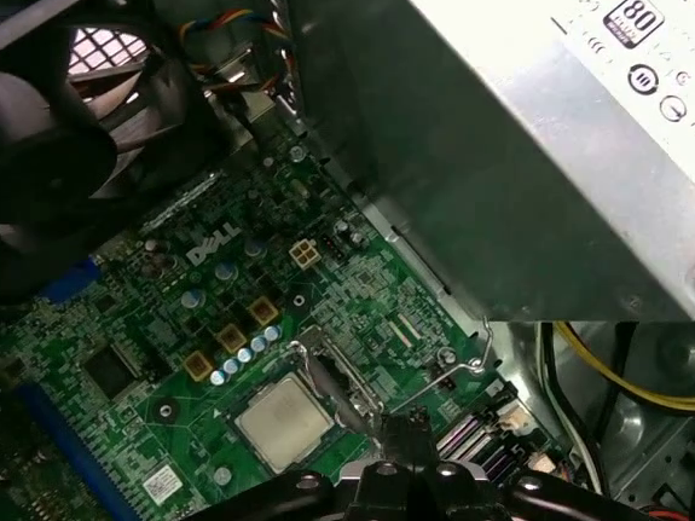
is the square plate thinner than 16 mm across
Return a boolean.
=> False
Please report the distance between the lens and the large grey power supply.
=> Estimated at 92 mm.
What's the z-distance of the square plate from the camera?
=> Depth: 207 mm.
